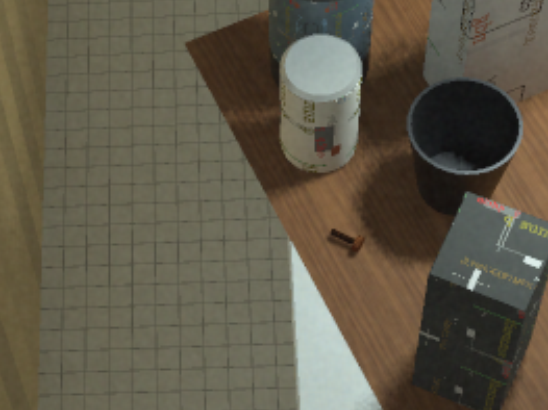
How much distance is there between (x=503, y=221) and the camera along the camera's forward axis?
4.169ft

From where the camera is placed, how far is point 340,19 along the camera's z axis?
1.442 meters

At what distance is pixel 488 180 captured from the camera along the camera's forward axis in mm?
1431

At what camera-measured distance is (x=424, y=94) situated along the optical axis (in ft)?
4.740

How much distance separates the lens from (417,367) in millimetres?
1390

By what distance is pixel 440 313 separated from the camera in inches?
50.93
